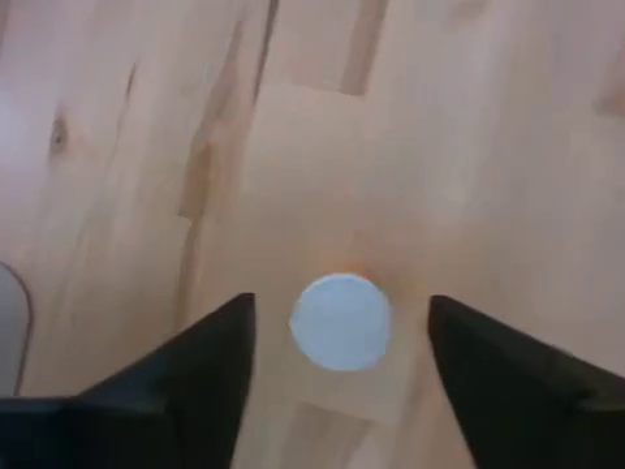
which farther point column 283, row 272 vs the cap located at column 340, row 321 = Point column 283, row 272
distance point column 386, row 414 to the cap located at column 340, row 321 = 8 centimetres
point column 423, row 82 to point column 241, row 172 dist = 8 centimetres
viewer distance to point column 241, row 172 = 18 centimetres
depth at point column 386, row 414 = 18 centimetres
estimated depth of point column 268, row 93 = 18 centimetres
